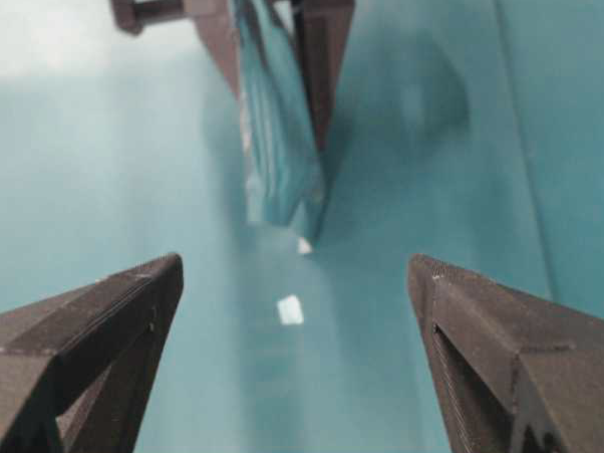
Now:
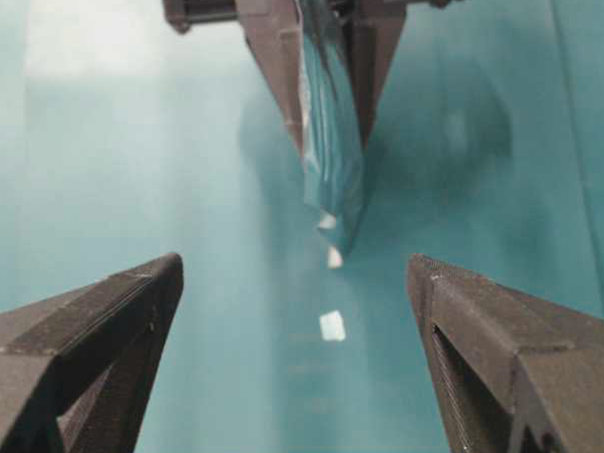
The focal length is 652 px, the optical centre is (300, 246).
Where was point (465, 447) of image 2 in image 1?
on the gripper
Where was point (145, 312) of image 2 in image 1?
on the gripper
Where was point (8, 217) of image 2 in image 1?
out of view
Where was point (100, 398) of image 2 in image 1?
on the gripper
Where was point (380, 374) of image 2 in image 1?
[346, 360]
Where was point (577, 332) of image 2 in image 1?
on the gripper
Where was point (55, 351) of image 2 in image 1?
on the gripper
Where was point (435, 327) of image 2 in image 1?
on the gripper
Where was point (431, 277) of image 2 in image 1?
on the gripper
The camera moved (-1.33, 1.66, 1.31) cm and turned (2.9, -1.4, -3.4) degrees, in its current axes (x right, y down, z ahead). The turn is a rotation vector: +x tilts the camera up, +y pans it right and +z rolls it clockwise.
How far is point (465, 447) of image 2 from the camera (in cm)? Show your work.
In image 1: it moves with the camera, so can't triangulate
Estimated depth ≈ 11.7 cm
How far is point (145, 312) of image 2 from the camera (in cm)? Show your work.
In image 1: it moves with the camera, so can't triangulate
Estimated depth ≈ 12.9 cm
